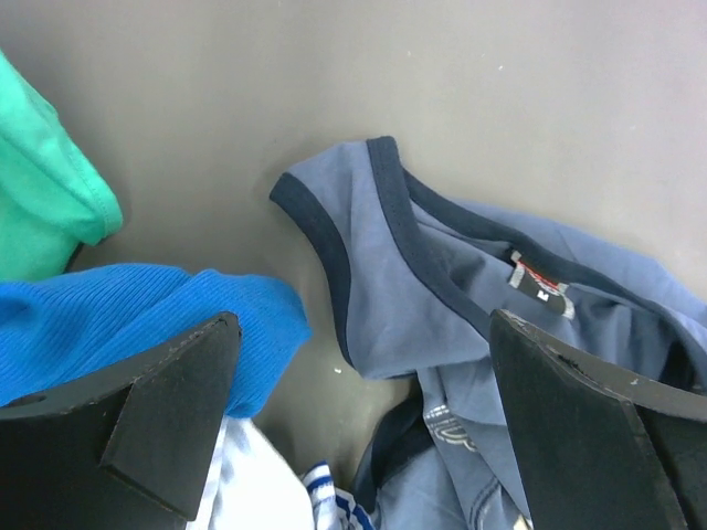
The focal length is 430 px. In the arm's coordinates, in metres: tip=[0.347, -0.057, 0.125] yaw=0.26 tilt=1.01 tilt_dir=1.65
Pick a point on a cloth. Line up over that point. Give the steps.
Cloth: at (413, 306)
Where the gripper would land: (315, 318)
Offset right in the image ≈ 0.038 m
Offset up in the image ≈ 0.005 m
Image right, in the arm's axes = (cos(yaw), sin(yaw)) = (cos(0.26), sin(0.26)) = (0.966, 0.257)
Image up, in the arm's axes = (-sin(yaw), cos(yaw)) = (-0.257, 0.966)
Move = offset right × image right + offset up × image up = 0.038 × (0.966, 0.257) + 0.005 × (-0.257, 0.966) = (0.035, 0.015) m
Target = tip + move = (0.347, -0.057) + (0.035, 0.015) = (0.382, -0.042) m
Distance to move = √(0.035² + 0.015²) = 0.038 m
Lined up already (within 0.02 m)? 0.038 ≥ 0.02, so no
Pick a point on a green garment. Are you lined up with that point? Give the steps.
Green garment: at (57, 204)
Where the gripper would land: (315, 318)
Offset right in the image ≈ -0.121 m
Offset up in the image ≈ 0.051 m
Image right, in the arm's axes = (cos(yaw), sin(yaw)) = (cos(0.26), sin(0.26)) = (0.966, 0.257)
Image up, in the arm's axes = (-sin(yaw), cos(yaw)) = (-0.257, 0.966)
Move = offset right × image right + offset up × image up = -0.121 × (0.966, 0.257) + 0.051 × (-0.257, 0.966) = (-0.130, 0.018) m
Target = tip + move = (0.347, -0.057) + (-0.130, 0.018) = (0.217, -0.039) m
Distance to move = √((-0.130)² + 0.018²) = 0.131 m
Lined up (within 0.02 m)? 0.131 ≥ 0.02, so no
